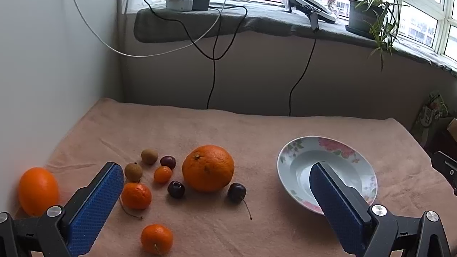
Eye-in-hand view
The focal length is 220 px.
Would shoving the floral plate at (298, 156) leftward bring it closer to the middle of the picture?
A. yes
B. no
A. yes
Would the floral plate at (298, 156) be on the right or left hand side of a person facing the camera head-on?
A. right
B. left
B. left
